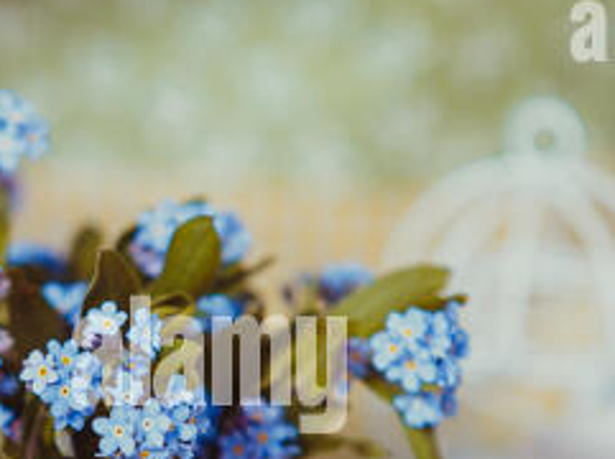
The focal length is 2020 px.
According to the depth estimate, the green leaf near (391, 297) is 41 centimetres from the camera.
